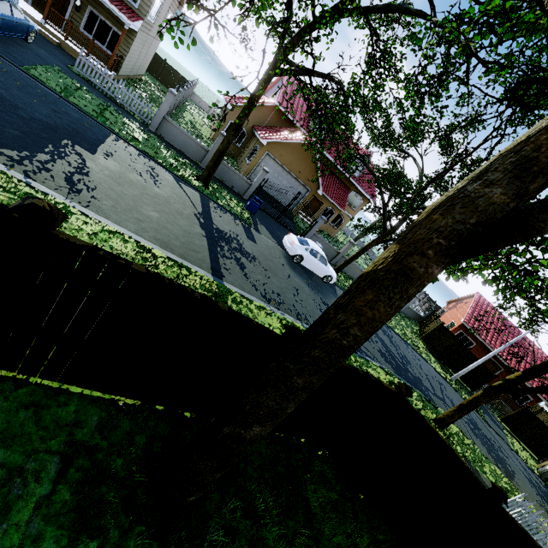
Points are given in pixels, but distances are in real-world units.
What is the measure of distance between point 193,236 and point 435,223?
30.4ft

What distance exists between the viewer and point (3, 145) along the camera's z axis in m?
6.95

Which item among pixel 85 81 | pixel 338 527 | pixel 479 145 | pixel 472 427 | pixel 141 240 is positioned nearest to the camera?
pixel 338 527

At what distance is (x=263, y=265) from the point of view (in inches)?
508

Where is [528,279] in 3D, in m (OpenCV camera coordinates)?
(4.91, 0.11, 5.28)

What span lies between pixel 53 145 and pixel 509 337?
40.1 metres

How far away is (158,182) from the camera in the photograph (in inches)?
458

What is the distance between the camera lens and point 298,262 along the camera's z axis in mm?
16688

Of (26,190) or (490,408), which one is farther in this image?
(490,408)

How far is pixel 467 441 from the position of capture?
14.6 metres

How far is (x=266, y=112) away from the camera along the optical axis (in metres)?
25.4

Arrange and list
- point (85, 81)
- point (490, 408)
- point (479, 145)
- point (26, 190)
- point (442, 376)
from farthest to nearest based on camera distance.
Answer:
point (490, 408) > point (442, 376) > point (479, 145) > point (85, 81) > point (26, 190)

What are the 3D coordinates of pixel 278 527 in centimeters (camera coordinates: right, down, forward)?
(8, 406, 439)

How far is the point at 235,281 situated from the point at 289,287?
387 cm

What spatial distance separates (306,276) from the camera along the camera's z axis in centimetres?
1634

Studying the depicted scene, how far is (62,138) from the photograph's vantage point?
9023mm

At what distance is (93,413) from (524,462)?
1138 inches

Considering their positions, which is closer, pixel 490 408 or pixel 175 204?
pixel 175 204

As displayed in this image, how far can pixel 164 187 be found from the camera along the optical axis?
1168 cm

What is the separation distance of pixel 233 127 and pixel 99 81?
297 inches

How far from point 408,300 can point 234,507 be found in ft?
14.3

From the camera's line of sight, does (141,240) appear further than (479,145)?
No

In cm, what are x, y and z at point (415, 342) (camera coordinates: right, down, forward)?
(1249, 600, 2416)
